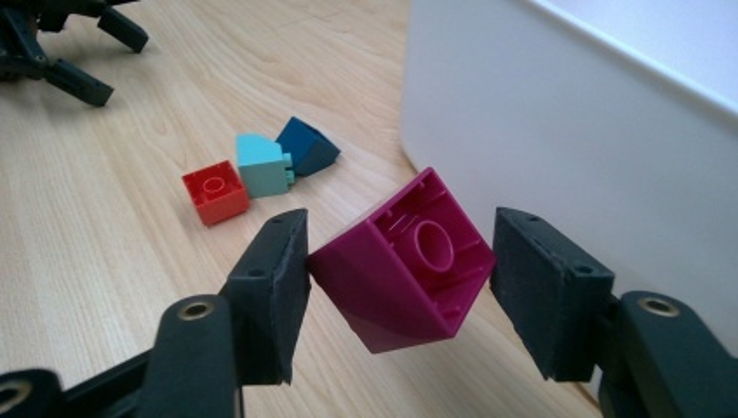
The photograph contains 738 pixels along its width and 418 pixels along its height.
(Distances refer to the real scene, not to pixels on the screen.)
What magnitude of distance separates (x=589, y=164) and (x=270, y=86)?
293 millimetres

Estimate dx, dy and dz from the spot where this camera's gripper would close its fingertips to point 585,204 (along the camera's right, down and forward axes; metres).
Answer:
(0.072, -0.010, 0.028)

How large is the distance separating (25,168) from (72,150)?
3.0 cm

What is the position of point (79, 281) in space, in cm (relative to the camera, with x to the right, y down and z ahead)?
(-16.5, 4.1, 21.5)

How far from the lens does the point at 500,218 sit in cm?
9.2

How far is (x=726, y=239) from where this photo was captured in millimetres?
102

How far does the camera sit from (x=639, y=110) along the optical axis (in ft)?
0.361

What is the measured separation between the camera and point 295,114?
0.325 m

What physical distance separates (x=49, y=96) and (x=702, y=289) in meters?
0.450

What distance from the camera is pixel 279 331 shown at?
72 millimetres

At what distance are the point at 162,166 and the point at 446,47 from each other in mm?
216

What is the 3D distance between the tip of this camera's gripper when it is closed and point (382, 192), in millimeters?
159

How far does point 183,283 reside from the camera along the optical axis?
21.6 centimetres

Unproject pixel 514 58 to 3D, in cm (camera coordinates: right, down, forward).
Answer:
(5.8, -6.0, 14.7)

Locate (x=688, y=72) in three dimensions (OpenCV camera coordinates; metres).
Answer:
(0.209, -0.090, 0.244)

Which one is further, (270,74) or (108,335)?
(270,74)

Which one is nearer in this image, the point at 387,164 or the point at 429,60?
the point at 429,60

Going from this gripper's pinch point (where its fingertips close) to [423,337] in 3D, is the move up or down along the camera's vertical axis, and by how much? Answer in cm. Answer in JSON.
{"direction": "down", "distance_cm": 2.1}

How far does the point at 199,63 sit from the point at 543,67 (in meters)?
0.343

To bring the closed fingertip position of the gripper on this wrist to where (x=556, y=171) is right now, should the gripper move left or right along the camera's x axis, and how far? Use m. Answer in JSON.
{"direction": "right", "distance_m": 0.065}

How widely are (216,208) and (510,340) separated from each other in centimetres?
18.8

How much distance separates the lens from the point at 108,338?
19.4 cm

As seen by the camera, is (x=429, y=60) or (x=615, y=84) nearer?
(x=615, y=84)

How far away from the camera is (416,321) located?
8.4 centimetres

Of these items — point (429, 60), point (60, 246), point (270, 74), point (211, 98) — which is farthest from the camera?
point (270, 74)

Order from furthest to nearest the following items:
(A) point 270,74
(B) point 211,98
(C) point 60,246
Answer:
1. (A) point 270,74
2. (B) point 211,98
3. (C) point 60,246

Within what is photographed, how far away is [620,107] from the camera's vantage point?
0.376ft
